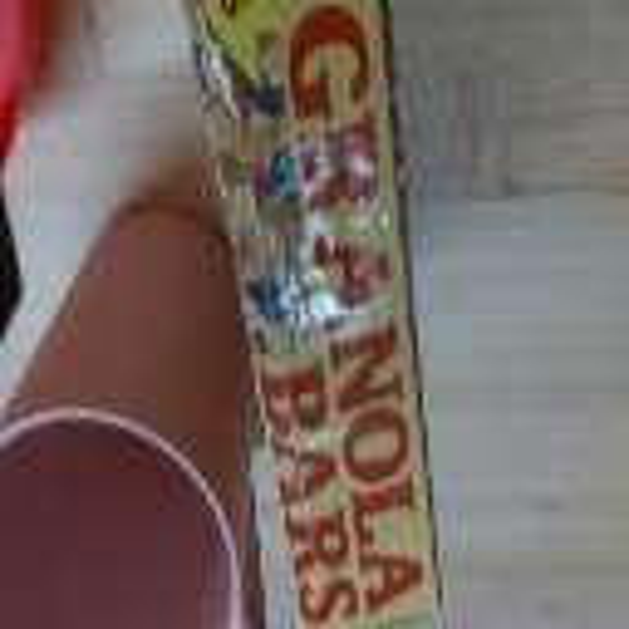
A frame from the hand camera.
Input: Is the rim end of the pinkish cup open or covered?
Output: Open, with no lid
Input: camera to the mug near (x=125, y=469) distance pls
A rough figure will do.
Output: roughly 22 centimetres
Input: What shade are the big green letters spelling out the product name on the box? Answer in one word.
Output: Red
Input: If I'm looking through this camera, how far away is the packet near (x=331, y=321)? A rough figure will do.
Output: roughly 11 centimetres
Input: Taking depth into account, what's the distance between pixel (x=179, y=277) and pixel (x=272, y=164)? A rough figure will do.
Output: roughly 9 centimetres
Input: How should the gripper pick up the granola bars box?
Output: Grip it gently across its narrow width so the packaging isn't crushed.
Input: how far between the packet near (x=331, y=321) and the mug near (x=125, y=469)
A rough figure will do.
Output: roughly 13 centimetres
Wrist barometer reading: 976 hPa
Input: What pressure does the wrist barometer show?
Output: 976 hPa
